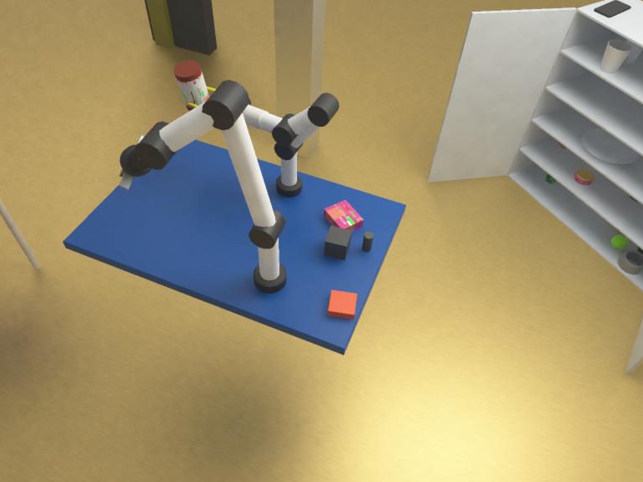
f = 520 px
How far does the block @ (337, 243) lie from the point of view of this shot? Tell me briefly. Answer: Roughly 1.31 m from the viewpoint.
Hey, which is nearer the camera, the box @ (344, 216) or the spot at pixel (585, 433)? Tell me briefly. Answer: The box @ (344, 216) is closer.
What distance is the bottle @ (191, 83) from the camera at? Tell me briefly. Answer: Estimated at 1.34 m.
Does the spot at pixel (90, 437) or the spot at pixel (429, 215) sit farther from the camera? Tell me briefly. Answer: The spot at pixel (429, 215) is deeper.
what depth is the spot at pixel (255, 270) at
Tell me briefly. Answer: I'd say 1.28 m.
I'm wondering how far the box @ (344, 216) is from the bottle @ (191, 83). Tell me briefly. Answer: Around 0.53 m, point to point.
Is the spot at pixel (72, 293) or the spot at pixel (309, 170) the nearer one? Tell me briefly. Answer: Pretty sure it's the spot at pixel (72, 293).
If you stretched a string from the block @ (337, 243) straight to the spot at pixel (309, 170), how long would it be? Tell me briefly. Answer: Straight line: 1.42 m.
